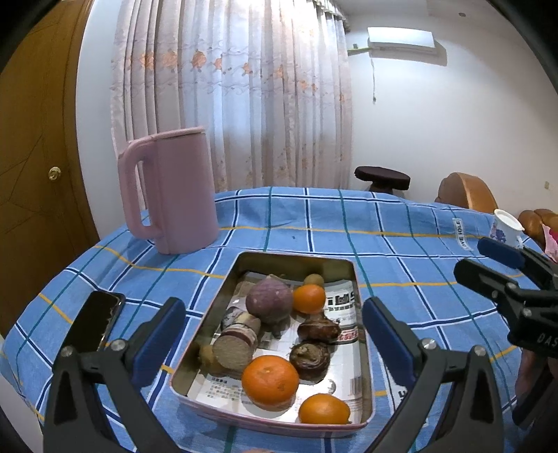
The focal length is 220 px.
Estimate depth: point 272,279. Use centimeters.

22.5 centimeters.

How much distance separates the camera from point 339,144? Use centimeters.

208.4 centimeters.

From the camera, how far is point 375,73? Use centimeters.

174.0 centimeters.

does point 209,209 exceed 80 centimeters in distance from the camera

No.

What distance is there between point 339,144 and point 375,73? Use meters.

1.120 meters.

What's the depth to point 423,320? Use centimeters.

20.6 centimeters.

